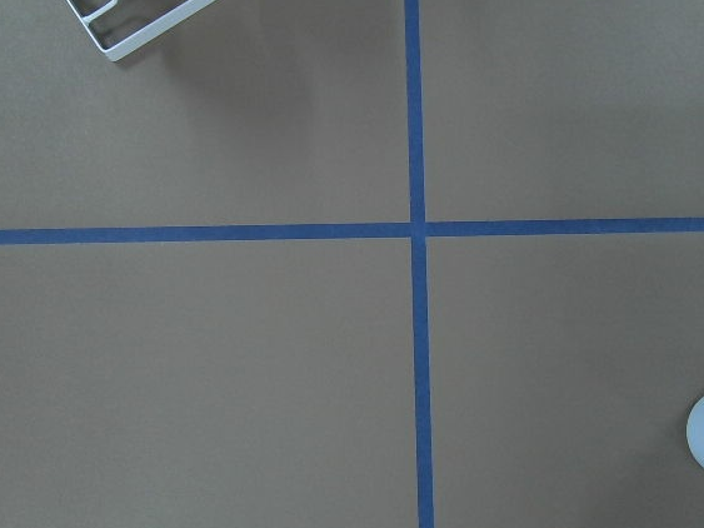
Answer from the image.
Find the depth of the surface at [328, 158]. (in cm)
Around 39.3cm
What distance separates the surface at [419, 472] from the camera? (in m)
Around 0.373m
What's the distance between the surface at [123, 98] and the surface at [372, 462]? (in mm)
Around 294mm
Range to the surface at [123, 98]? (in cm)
Around 39.9cm
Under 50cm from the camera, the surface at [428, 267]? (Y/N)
Y
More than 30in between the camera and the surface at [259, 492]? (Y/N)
N
